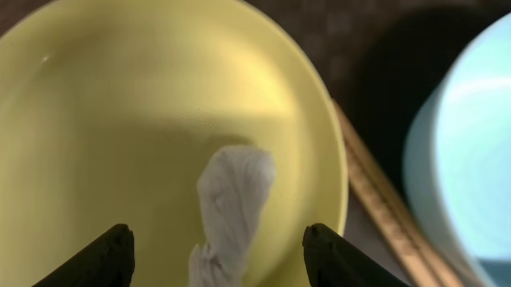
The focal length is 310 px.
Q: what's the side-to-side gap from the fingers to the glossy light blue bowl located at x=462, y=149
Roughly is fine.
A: right by 11 centimetres
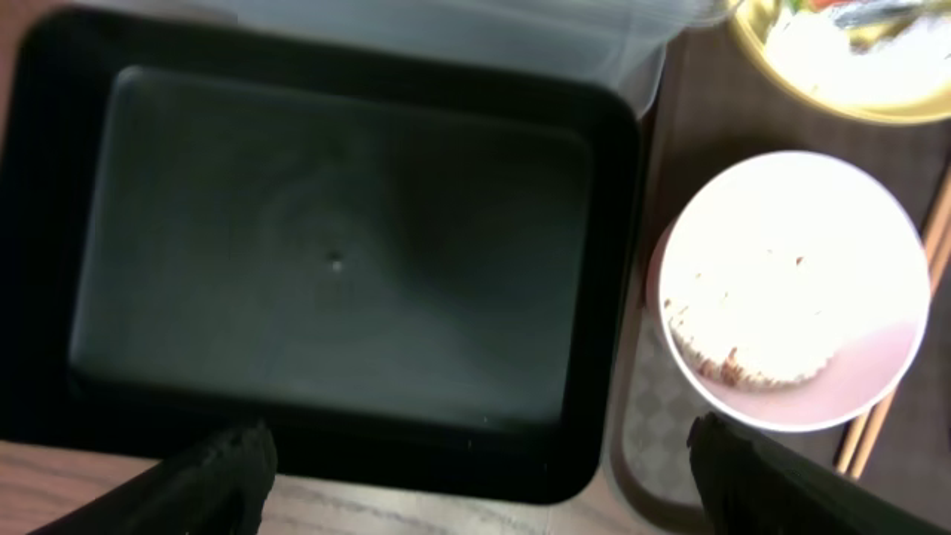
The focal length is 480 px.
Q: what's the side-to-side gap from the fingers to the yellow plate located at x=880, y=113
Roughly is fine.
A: right by 21 centimetres
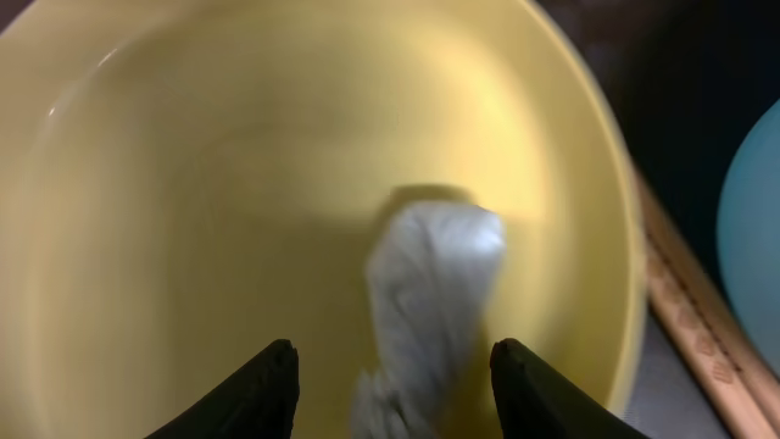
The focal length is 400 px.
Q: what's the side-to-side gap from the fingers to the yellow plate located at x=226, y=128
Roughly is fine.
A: left by 5 centimetres
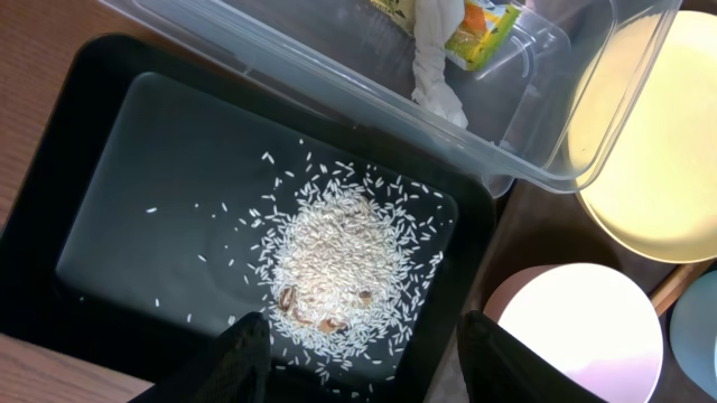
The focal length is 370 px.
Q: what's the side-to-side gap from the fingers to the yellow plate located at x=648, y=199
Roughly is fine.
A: right by 23 centimetres
